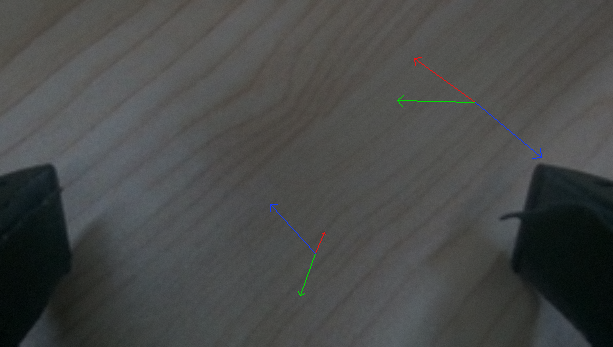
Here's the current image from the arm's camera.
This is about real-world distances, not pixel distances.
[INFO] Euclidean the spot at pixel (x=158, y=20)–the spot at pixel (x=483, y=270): 0.105 meters.
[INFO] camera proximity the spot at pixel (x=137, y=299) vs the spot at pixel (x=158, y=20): The spot at pixel (x=137, y=299).
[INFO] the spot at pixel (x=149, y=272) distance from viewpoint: 0.095 meters.
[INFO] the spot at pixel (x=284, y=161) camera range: 0.109 meters.
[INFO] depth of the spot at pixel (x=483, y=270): 0.103 meters.
